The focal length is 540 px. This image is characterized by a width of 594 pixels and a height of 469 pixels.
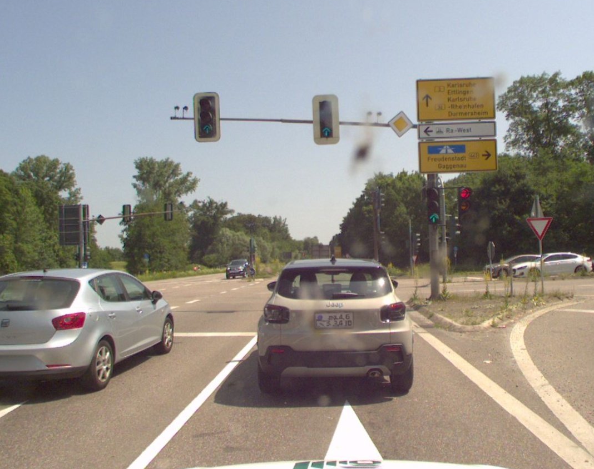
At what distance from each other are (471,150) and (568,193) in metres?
39.5

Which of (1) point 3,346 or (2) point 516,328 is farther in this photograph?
(2) point 516,328

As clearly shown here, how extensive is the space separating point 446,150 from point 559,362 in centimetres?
999

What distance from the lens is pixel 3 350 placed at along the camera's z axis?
5838 millimetres

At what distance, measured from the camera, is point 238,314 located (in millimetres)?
15309

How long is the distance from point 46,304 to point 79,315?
0.36m

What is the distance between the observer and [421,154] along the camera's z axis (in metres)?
16.5

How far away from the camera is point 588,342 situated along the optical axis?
29.4ft

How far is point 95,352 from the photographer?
21.0 ft

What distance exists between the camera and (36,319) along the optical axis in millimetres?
5894

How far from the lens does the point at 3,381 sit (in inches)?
227

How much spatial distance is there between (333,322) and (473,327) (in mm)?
5997

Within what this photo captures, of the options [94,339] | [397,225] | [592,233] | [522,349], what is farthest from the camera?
[397,225]

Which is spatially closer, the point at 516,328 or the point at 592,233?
the point at 516,328

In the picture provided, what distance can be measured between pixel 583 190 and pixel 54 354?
57.3 m

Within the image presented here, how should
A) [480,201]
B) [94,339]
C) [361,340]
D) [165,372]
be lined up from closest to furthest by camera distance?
[361,340], [94,339], [165,372], [480,201]

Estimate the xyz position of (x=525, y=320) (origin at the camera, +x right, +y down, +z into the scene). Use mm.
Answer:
(5248, 1951, 11905)

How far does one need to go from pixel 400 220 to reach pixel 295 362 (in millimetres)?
62261

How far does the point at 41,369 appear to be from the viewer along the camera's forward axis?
231 inches

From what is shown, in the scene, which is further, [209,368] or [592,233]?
[592,233]

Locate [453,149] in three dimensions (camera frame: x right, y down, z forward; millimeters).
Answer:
(4882, -2553, 16396)

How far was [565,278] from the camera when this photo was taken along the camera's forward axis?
26077 mm

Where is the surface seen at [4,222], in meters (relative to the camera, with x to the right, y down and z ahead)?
(-41.76, -1.54, 80.89)
